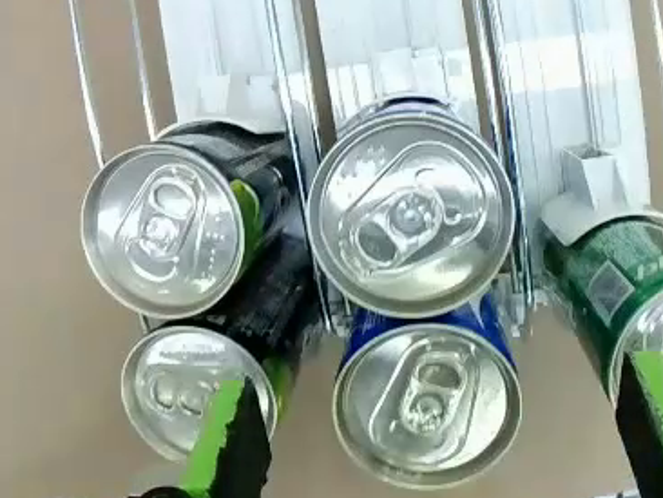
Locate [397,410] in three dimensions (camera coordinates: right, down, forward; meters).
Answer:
(0.017, 0.044, 0.173)

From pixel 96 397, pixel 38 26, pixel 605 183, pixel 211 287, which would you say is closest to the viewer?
pixel 211 287

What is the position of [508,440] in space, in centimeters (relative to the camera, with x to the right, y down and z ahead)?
(4.8, 5.4, 17.3)

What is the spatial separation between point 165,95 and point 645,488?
0.265 meters

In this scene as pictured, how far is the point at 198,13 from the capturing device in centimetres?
28.4

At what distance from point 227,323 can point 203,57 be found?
143 millimetres

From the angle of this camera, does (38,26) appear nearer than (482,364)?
No

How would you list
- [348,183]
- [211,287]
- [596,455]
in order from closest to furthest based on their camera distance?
1. [348,183]
2. [211,287]
3. [596,455]

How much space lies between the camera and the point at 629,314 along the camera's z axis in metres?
0.161

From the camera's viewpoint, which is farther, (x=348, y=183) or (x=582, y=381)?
(x=582, y=381)

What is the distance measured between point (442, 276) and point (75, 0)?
24.3cm

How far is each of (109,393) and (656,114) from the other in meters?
0.322

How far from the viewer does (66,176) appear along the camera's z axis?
32.0 cm

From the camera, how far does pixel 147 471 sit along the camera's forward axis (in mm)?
364

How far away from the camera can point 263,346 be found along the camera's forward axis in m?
0.201

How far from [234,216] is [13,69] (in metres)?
0.205

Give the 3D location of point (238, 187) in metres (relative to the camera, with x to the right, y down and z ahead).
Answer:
(-0.027, -0.018, 0.188)

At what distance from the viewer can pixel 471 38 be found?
271 mm

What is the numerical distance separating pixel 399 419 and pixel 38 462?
305 millimetres

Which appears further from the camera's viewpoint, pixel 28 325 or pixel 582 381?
pixel 28 325

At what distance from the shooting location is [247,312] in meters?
0.210

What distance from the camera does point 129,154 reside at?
185 mm

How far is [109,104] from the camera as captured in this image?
0.307 meters
